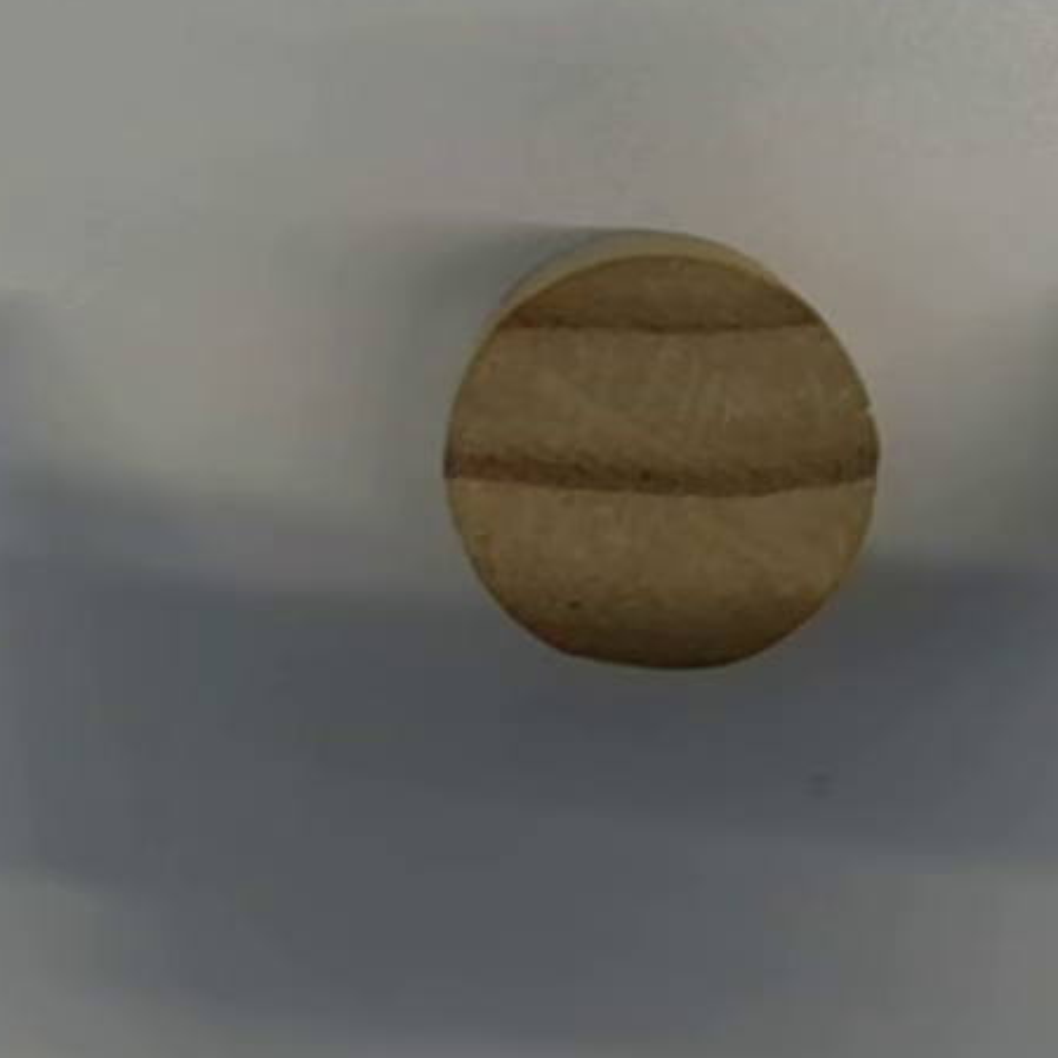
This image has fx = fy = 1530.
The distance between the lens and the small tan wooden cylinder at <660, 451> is 11 cm.
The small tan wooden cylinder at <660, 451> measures 3 cm across.
